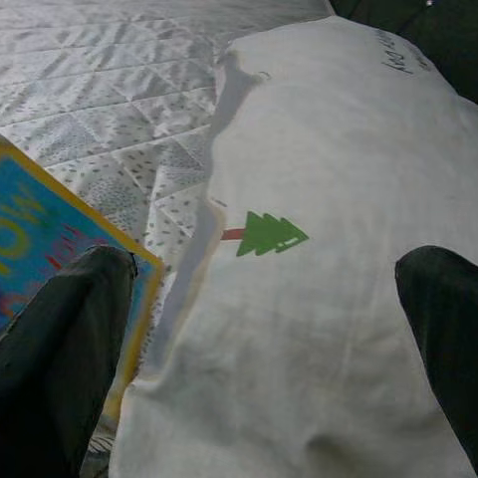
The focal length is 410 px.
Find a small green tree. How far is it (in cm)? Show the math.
Location: (266, 233)
Edge pixels: (223, 235), (301, 231)
Span in the image = √((301 − 223)² + (235 − 231)²) = 78 px
Actual span ≈ 5.5 cm
Depth = focal length × actual span ÷ span in the image = 410 × 5.5 ÷ 78 = 28.9 cm
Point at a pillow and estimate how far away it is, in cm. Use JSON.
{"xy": [352, 159], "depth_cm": 30.7}
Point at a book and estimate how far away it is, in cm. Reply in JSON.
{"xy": [11, 226], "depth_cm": 30.2}
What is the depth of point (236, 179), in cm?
33.2
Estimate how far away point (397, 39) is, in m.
0.502
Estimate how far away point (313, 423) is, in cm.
24.9
